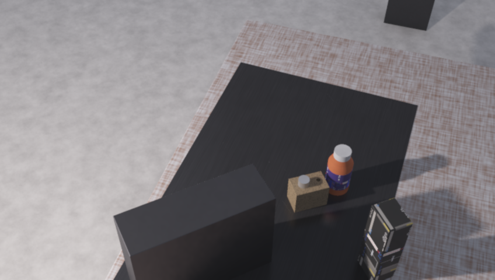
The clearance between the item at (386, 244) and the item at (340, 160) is 130 millimeters.
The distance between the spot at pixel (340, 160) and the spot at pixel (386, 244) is 196 millimeters.
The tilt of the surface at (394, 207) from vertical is 90°.
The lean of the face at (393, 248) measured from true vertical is 0°.
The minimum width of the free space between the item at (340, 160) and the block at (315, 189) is 11 millimeters.
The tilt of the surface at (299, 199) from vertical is 0°.
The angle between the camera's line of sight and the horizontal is 47°.
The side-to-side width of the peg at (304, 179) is 20 millimeters.
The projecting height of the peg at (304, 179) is 13 millimeters.
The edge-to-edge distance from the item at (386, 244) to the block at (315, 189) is 121 millimeters.
